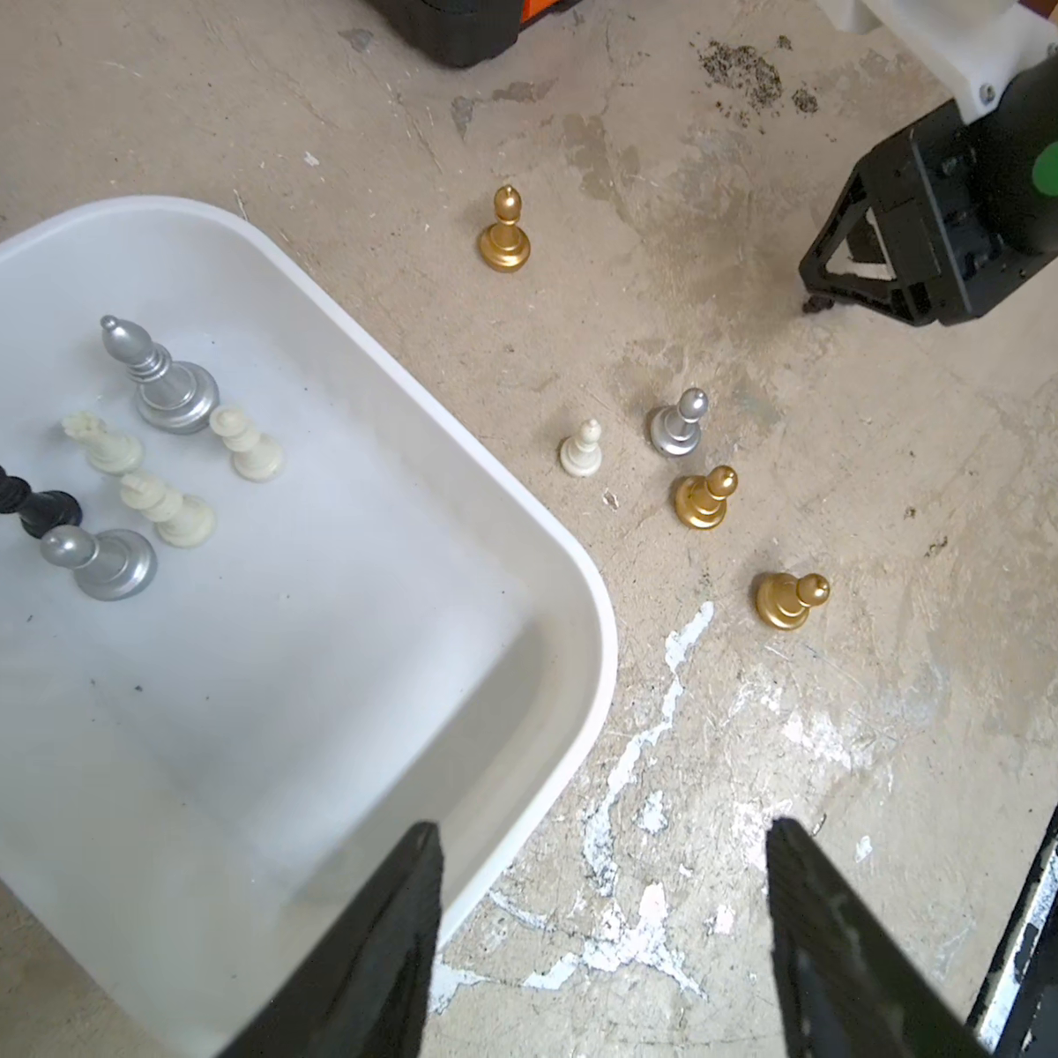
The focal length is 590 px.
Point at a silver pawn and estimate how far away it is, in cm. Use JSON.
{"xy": [109, 560], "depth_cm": 21.5}
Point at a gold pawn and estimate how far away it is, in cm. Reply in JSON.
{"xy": [786, 597], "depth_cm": 27.1}
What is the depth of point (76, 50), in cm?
29.3
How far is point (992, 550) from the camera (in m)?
0.320
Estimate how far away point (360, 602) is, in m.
0.243
